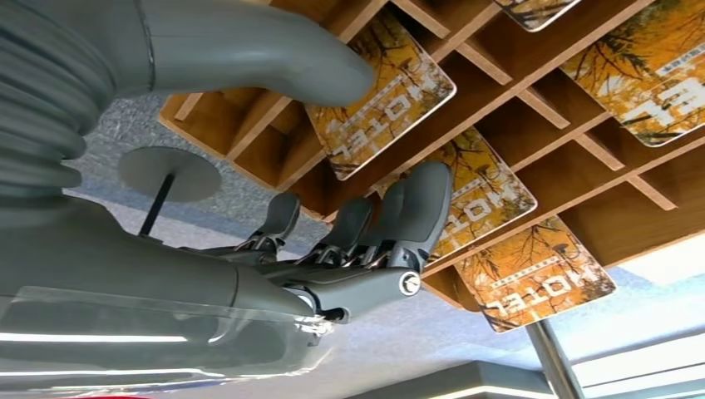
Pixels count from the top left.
### Find the depth of pixel (703, 206). (Unit: centimetres)
14.3

### In this picture, how far from the camera is pixel (436, 145) in centimetres?
16.0

### Q: distance between pixel (436, 145) and pixel (703, 206) in centimetres?
10.9

